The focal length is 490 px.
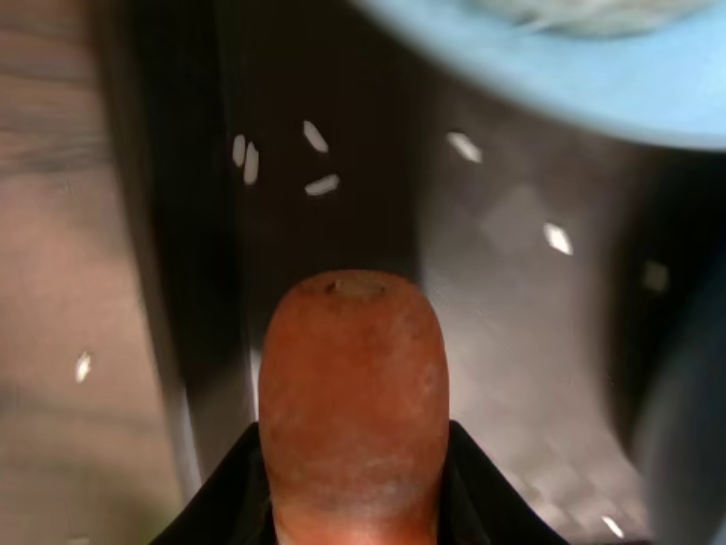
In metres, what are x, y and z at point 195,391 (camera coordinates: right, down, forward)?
(-0.037, 0.026, 0.108)

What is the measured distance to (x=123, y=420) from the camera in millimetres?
110

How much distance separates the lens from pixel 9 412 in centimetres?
10.7

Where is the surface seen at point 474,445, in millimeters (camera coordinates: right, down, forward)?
(18, 28, 81)

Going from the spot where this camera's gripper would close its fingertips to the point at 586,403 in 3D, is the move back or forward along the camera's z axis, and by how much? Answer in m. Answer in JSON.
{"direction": "forward", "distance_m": 0.028}

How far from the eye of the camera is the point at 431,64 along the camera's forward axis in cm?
8.2

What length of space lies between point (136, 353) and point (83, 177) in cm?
3.8

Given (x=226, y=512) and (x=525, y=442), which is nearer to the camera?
(x=226, y=512)

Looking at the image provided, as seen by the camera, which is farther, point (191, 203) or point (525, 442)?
point (525, 442)

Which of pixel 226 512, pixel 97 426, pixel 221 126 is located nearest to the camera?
pixel 226 512

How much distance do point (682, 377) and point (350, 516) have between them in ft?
0.269

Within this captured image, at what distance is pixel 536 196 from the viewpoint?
0.095 meters

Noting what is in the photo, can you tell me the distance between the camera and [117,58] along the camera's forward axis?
0.250 ft

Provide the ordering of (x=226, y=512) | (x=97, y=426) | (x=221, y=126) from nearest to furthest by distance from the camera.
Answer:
(x=226, y=512), (x=221, y=126), (x=97, y=426)

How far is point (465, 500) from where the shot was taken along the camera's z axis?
6.9 centimetres

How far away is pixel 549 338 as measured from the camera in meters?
0.112

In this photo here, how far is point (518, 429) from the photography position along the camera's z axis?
0.125m

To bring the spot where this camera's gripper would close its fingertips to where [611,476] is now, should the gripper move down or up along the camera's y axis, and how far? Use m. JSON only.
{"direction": "down", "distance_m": 0.024}

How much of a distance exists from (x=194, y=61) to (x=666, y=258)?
10.1cm

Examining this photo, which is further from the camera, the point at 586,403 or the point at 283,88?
the point at 586,403

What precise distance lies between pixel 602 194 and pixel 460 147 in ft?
0.103

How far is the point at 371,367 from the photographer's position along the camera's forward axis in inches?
2.87

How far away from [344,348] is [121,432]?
0.070 meters

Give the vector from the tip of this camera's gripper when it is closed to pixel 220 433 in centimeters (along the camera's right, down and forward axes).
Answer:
(-3.2, 0.4, 1.9)

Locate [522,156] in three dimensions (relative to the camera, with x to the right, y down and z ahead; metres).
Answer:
(0.030, -0.021, 0.091)

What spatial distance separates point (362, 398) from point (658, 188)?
0.073 metres

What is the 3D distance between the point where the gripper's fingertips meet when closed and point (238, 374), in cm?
3.1
